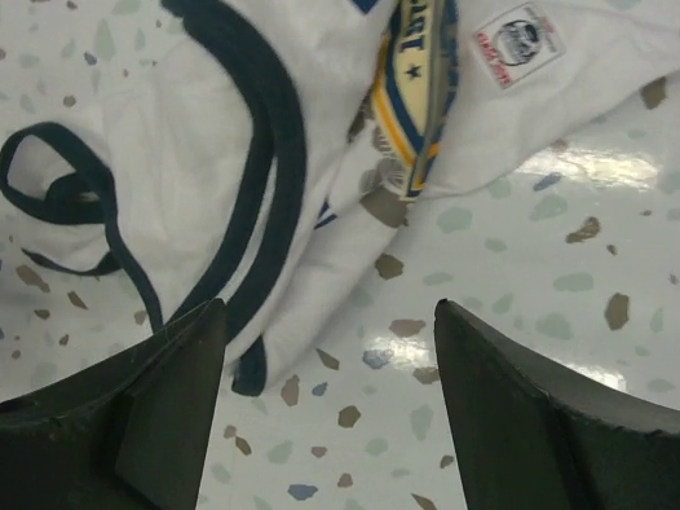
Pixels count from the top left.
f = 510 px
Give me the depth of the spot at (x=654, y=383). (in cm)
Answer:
about 27.8 cm
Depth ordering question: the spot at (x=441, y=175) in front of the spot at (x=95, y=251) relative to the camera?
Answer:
yes
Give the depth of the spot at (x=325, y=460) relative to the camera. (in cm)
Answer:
about 32.2 cm
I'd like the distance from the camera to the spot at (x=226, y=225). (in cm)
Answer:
about 27.5 cm
